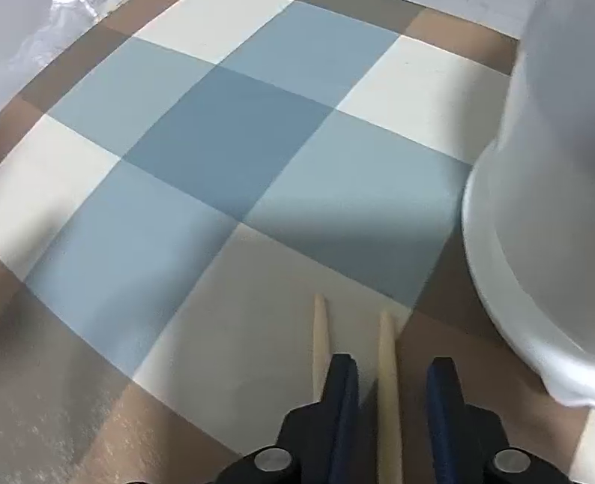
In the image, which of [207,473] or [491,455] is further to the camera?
[207,473]

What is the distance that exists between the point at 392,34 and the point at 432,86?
0.133ft

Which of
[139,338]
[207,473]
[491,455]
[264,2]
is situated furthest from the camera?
[264,2]

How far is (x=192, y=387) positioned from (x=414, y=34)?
176mm

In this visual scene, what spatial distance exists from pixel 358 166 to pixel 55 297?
11.6cm

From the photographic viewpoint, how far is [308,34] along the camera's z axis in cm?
20.2

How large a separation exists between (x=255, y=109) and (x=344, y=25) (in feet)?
0.221

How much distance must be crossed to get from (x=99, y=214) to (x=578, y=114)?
15.4cm

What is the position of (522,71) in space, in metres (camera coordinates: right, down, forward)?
(0.043, -0.034, 0.078)

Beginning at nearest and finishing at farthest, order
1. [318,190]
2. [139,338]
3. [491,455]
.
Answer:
[491,455] < [139,338] < [318,190]

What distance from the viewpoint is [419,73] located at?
7.18 inches

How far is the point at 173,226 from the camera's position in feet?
0.506

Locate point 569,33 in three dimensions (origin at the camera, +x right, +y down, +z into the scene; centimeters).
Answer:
(3.9, -3.2, 5.5)

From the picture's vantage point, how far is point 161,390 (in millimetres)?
127

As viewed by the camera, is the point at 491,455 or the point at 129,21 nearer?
the point at 491,455

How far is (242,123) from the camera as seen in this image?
0.175 metres

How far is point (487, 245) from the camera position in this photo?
0.119 m

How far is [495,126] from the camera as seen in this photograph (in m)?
0.165

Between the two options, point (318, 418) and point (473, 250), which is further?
point (473, 250)

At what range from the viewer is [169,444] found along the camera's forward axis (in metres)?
0.118

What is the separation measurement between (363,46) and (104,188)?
12.5 centimetres

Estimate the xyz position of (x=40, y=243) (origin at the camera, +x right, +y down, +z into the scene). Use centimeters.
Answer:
(-9.9, 0.0, 15.7)

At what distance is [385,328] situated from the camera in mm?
129
